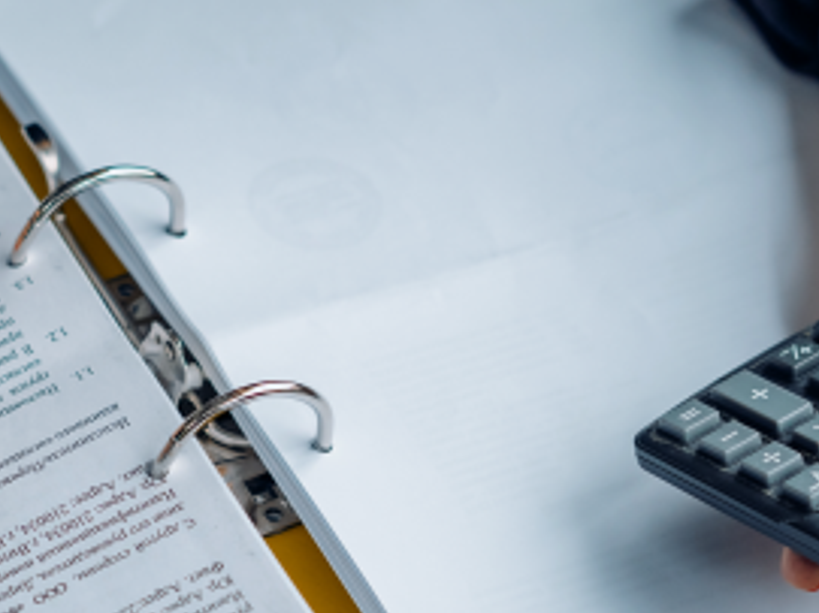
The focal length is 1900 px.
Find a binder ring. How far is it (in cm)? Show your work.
Pixel: (246, 400)
Opposite edges: (149, 463), (324, 400)
Span in the image = √((324 − 149)² + (463 − 400)²) = 186 px
Actual span ≈ 4.8 cm
Depth = focal length × actual span ÷ span in the image = 1900 × 4.8 ÷ 186 = 49.0 cm
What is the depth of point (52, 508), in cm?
48.4
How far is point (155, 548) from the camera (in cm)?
47.7
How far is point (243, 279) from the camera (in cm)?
55.4
